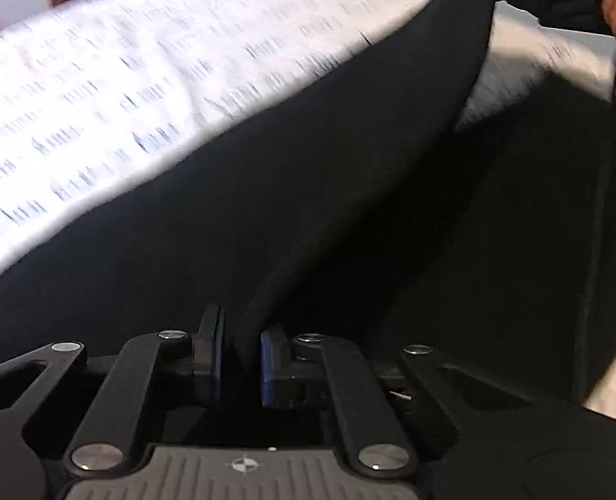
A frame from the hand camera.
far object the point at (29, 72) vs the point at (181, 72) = the point at (29, 72)
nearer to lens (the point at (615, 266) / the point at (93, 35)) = the point at (615, 266)
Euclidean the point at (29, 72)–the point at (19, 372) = 44 cm
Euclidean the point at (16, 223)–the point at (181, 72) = 18 cm
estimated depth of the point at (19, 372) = 8 cm
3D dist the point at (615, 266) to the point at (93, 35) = 53 cm
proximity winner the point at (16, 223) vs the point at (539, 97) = the point at (16, 223)
